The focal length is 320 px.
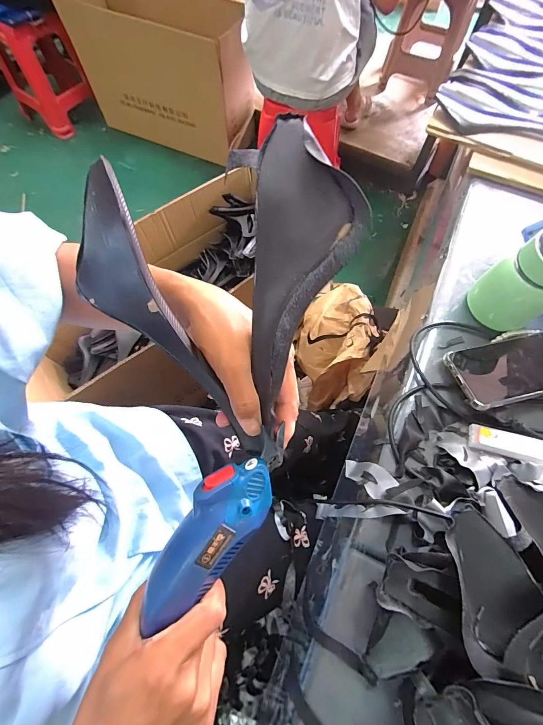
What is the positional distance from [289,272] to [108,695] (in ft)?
0.91

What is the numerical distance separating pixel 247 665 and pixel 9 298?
979 mm

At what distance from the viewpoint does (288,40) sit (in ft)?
3.10

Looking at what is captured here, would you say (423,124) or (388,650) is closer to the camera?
(388,650)

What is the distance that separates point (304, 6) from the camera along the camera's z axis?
856mm

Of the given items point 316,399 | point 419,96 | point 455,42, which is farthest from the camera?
point 419,96

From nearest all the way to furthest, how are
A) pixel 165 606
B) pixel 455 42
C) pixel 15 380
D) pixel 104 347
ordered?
pixel 165 606
pixel 15 380
pixel 104 347
pixel 455 42

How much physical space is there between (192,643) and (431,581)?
0.19 m

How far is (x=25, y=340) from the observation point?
257 millimetres

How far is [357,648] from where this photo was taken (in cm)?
30.5

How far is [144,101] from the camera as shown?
1.65m

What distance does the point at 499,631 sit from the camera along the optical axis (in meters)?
0.25

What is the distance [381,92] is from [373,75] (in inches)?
8.85

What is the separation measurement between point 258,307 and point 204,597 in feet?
0.66

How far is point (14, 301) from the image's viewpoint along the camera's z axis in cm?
25.0

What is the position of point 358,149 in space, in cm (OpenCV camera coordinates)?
(46.1, -112.8, 164.3)

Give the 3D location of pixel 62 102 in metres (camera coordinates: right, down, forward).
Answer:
(-1.190, -1.489, 1.787)

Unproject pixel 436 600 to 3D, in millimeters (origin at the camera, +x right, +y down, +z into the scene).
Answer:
(132, 189, 264)

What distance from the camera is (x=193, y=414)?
53.1 centimetres

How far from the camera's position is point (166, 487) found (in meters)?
0.45

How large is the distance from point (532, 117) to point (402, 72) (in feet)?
5.94

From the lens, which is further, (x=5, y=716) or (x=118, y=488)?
(x=118, y=488)

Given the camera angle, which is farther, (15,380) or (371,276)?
(371,276)
